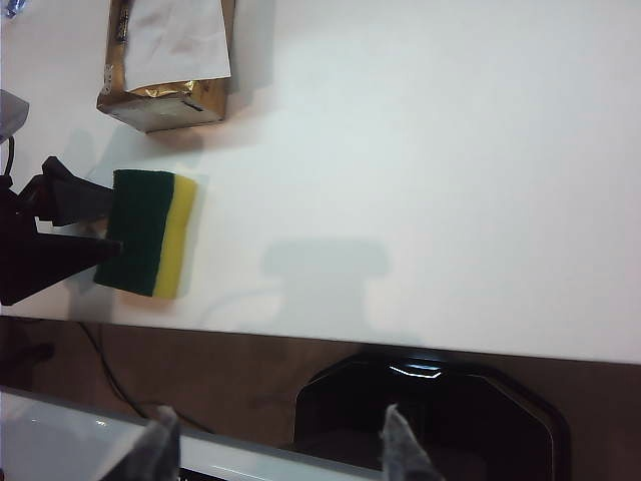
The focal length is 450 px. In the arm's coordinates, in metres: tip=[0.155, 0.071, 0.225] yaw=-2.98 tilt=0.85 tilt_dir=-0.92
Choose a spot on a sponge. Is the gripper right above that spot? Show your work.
Sponge: pixel (152, 200)
Going straight down, the gripper lands at: (475, 359)
Gap right in the image ≈ -0.248 m
Gap up in the image ≈ 0.115 m
Image right, in the arm's axes = (cos(yaw), sin(yaw)) = (cos(-2.98), sin(-2.98)) = (-0.987, -0.161)
Image up, in the arm's axes = (-sin(yaw), cos(yaw)) = (0.161, -0.987)
Move = gap right × image right + gap up × image up = -0.248 × (-0.987, -0.161) + 0.115 × (0.161, -0.987) = (0.263, -0.074) m
Goal = tip + move = (0.155, 0.071) + (0.263, -0.074) = (0.418, -0.003) m
Distance to move = √(0.263² + (-0.074)²) = 0.273 m
Lined up (within 0.02 m)? 0.273 ≥ 0.02, so no
